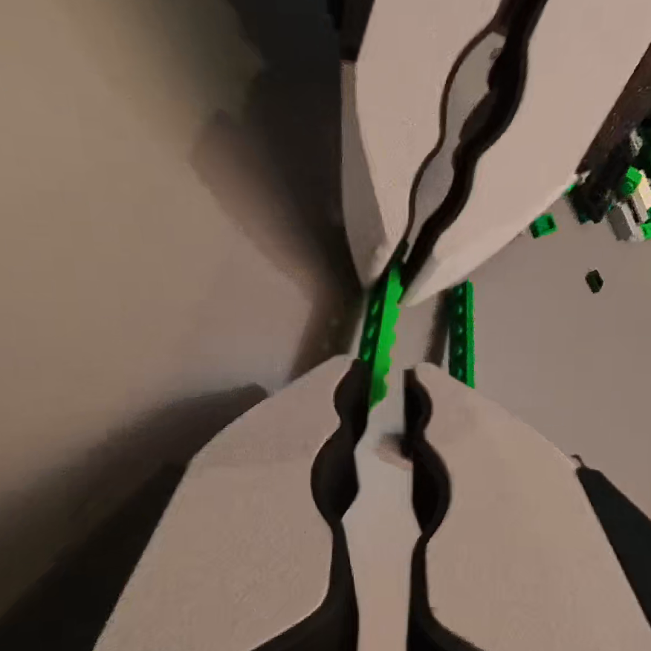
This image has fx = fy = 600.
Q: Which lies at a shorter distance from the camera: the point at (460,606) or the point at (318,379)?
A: the point at (460,606)
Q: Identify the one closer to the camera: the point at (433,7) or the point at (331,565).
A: the point at (331,565)
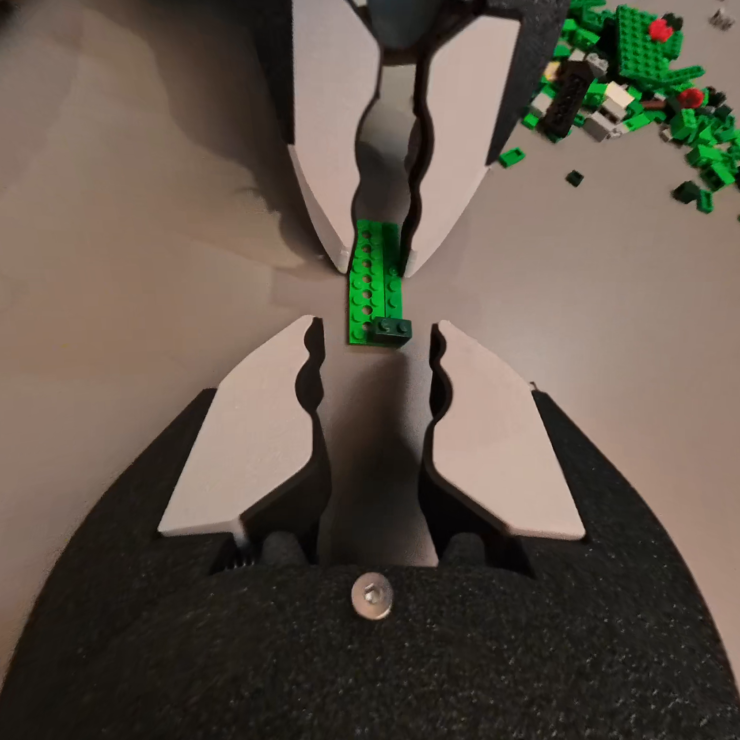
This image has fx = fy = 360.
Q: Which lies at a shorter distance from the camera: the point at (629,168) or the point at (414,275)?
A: the point at (414,275)
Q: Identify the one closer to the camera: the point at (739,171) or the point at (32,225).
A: the point at (32,225)
